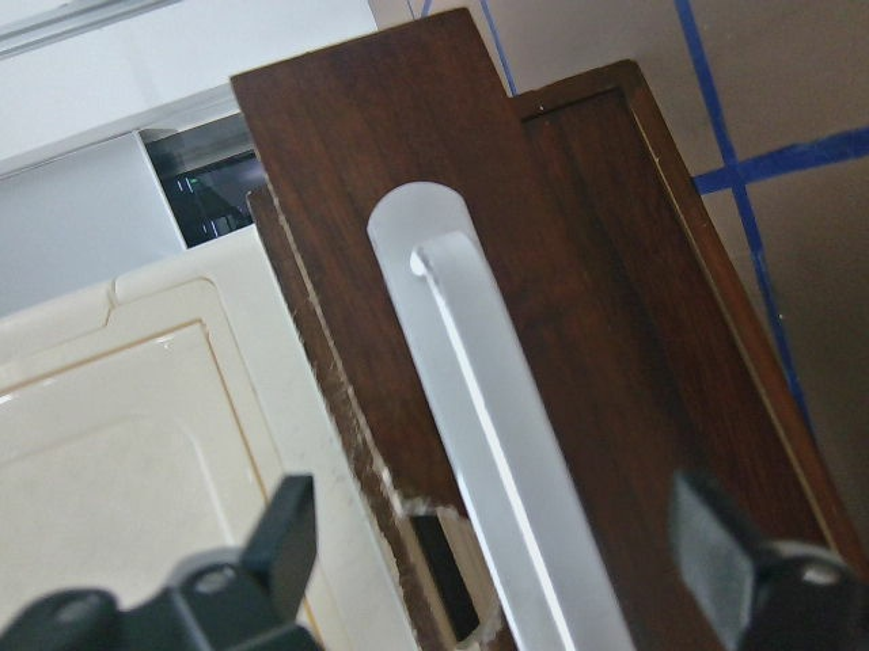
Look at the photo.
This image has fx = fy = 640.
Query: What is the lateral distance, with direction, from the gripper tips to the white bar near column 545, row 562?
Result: 0.012 m to the right
